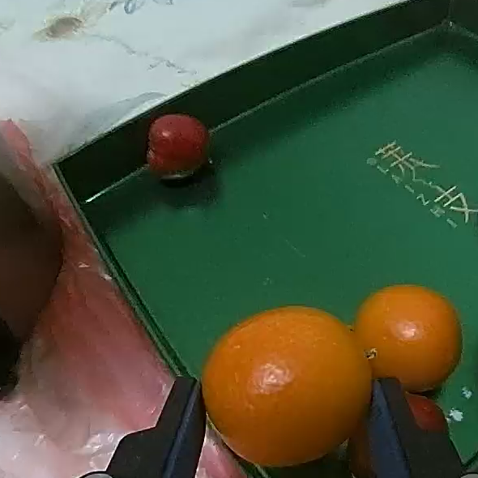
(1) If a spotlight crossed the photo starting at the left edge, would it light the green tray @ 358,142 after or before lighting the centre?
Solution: after
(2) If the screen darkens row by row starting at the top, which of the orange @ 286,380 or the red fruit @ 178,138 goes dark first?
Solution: the red fruit
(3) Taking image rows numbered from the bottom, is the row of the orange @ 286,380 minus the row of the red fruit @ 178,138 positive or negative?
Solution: negative
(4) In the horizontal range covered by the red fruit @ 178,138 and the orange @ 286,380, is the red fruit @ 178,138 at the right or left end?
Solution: left
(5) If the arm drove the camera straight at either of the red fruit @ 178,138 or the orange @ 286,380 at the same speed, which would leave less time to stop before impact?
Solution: the orange
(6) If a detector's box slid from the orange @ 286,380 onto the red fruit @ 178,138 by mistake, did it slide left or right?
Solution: left
